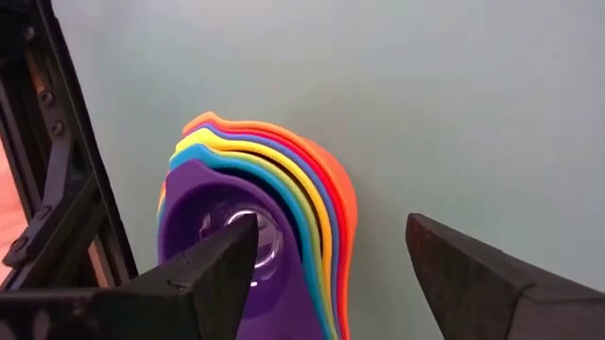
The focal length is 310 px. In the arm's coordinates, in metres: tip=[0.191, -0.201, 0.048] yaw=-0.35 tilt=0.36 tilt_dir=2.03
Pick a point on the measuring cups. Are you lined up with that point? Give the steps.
Measuring cups: pixel (276, 255)
Spot straight below the gripper: (333, 226)
Error right in the image ~ -0.022 m
Error up in the image ~ -0.013 m
Image right, in the arm's axes = (cos(yaw), sin(yaw)) = (cos(-0.35), sin(-0.35)) = (0.939, -0.343)
Image up, in the arm's axes = (-sin(yaw), cos(yaw)) = (0.343, 0.939)
Move = error right * image right + error up * image up = -0.022 * (0.939, -0.343) + (-0.013) * (0.343, 0.939) = (-0.025, -0.005) m
Target = tip + move = (0.191, -0.201) + (-0.025, -0.005) = (0.166, -0.206) m
Distance to move = sqrt((-0.025)**2 + (-0.005)**2) = 0.025 m
Lined up (within 0.02 m)? 0.025 >= 0.02, so no
